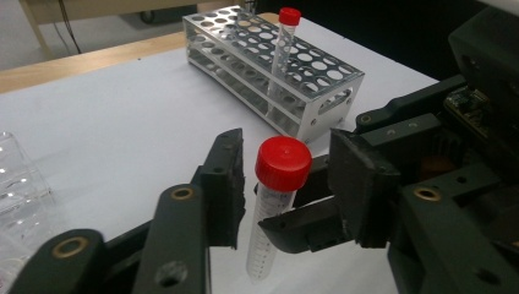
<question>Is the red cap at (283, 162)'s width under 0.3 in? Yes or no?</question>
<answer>no</answer>
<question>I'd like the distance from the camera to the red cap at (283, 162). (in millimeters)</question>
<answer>98 mm.</answer>
